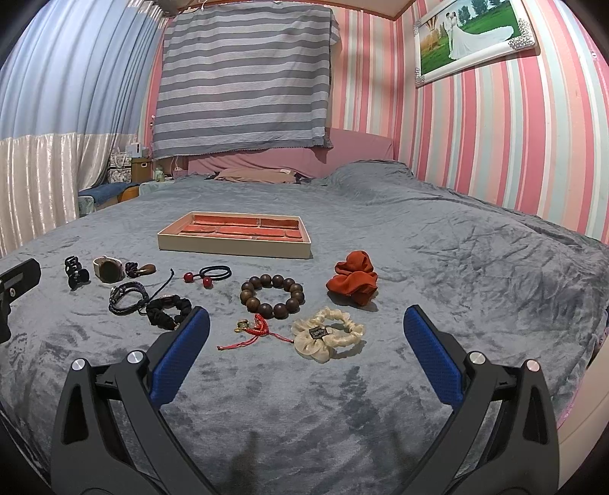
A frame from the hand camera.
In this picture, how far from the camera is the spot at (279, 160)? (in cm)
Roughly 205.3 centimeters.

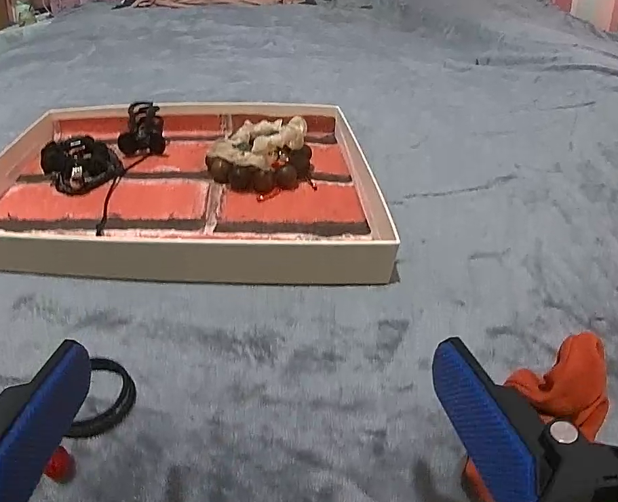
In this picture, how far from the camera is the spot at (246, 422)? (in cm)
Roughly 18.7 centimeters.

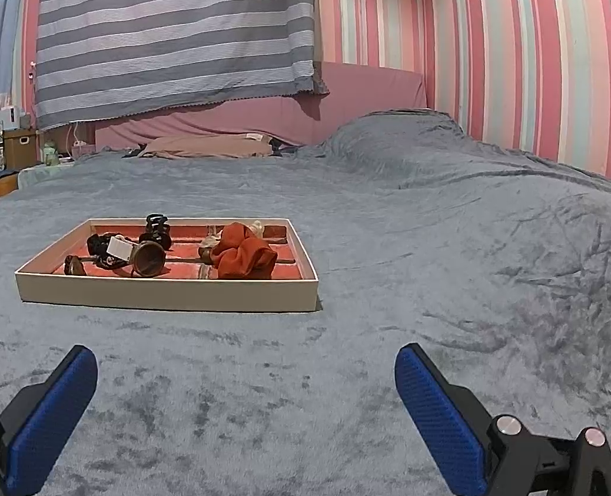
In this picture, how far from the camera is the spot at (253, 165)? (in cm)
Roughly 139.1 centimeters.

